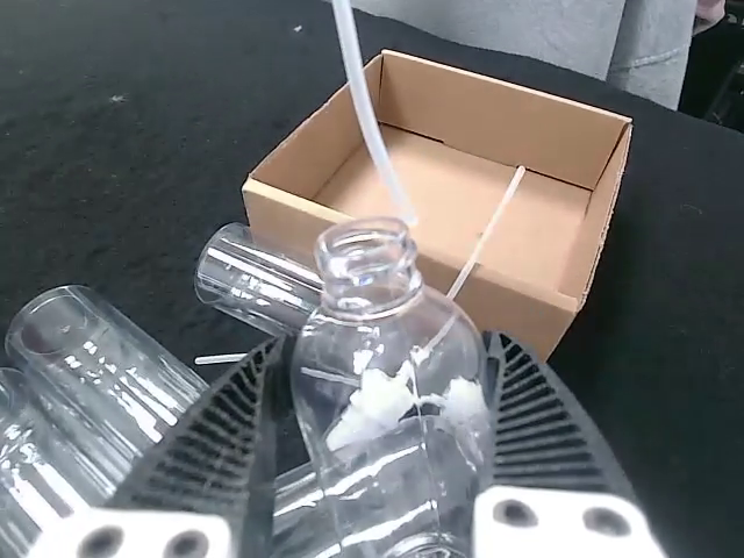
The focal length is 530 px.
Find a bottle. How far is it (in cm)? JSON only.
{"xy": [391, 392], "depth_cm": 10.8}
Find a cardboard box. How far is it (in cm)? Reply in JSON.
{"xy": [460, 128], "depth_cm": 34.8}
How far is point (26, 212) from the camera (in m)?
0.30
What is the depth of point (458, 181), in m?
0.33
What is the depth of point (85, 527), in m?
0.07
